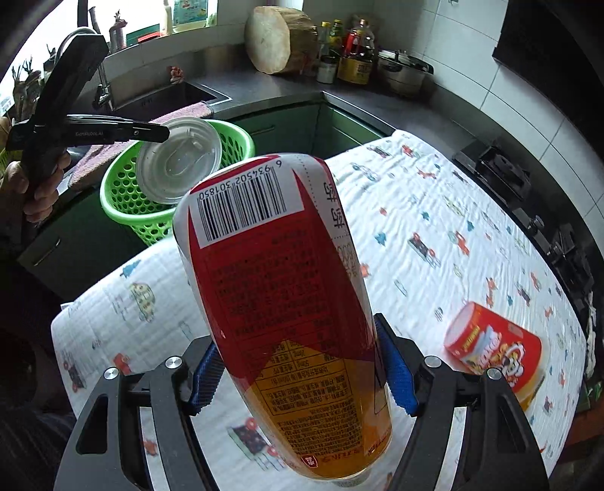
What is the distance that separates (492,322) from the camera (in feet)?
0.517

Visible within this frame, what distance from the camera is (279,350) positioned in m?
0.071

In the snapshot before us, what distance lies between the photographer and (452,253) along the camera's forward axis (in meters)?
0.274

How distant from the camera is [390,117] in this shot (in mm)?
546

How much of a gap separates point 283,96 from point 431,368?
2.252 ft

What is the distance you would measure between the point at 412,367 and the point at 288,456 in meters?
0.071

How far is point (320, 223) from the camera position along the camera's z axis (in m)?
0.072

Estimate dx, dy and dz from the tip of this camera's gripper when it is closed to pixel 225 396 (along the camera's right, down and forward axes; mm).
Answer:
(-65, 81, 35)

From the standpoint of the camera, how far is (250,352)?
0.072 metres

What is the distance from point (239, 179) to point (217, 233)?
0.062 ft

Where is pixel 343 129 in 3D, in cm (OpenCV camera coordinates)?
(13.2, -39.7, 63.6)

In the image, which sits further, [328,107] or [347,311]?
[328,107]

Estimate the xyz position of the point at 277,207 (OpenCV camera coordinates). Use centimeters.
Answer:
(-0.7, -1.5, 6.9)

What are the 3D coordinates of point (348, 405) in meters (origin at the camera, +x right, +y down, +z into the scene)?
(0.018, 0.056, 0.074)

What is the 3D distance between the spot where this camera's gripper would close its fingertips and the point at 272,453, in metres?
0.129

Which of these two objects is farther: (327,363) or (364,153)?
(364,153)

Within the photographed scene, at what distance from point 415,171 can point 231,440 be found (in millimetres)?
469

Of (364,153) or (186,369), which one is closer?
(186,369)

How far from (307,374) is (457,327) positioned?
0.196 m

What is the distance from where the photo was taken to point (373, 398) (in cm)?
8.0

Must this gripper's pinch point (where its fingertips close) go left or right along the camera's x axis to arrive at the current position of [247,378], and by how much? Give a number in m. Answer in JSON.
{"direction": "left", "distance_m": 0.020}

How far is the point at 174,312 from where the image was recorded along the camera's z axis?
0.197 metres

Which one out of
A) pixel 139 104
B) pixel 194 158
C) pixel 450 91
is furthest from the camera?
pixel 450 91

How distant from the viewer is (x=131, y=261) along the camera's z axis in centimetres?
22.0

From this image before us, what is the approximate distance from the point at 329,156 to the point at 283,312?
778 millimetres

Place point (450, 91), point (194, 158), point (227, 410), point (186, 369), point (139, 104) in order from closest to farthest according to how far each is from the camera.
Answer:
point (186, 369)
point (227, 410)
point (194, 158)
point (139, 104)
point (450, 91)

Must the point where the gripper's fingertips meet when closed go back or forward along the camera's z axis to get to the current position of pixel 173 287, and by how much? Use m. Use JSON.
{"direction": "forward", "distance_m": 0.080}
